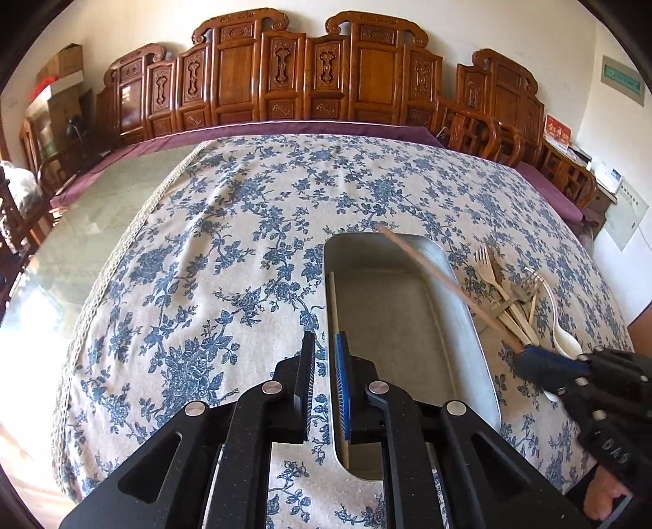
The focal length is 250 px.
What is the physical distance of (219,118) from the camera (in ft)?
3.40

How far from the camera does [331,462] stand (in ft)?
0.51

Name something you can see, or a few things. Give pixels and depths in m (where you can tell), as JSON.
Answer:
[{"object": "grey metal tray", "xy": [475, 326]}, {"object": "pale chopstick", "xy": [335, 322], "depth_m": 0.234}]

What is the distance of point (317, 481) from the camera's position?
0.14 m

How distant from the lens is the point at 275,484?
140 millimetres

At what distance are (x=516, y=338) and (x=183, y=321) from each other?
0.37m

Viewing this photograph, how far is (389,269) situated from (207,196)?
0.32 metres

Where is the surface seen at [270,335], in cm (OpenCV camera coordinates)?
(-5.2, 5.4, 22.6)

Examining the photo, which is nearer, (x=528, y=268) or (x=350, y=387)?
(x=350, y=387)

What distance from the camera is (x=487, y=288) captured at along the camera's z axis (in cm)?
27.6

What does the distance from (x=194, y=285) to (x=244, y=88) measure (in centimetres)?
122.0

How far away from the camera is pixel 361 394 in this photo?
8.0cm

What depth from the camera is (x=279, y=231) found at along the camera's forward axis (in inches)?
12.63

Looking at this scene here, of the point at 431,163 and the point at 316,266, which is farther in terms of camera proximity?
the point at 431,163

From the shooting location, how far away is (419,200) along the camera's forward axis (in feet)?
1.29

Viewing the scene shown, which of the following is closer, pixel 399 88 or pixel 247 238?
pixel 247 238

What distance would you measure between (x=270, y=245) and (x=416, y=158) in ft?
1.43

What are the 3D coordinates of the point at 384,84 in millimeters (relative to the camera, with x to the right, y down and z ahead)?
(292, -963, 955)
